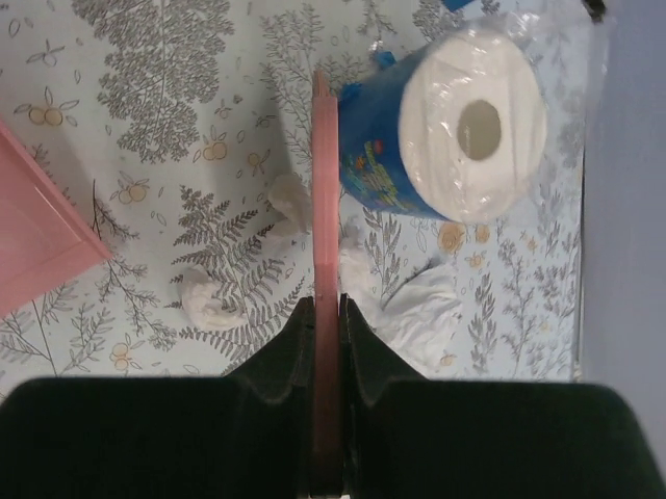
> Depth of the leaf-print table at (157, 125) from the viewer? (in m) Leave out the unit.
0.260
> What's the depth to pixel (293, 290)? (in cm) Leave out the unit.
31.7
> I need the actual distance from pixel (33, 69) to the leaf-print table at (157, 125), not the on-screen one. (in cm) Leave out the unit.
6.9
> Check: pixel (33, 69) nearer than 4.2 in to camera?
Nope.
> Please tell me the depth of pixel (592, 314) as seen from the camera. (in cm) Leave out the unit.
48.4
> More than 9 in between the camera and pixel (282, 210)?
Yep.
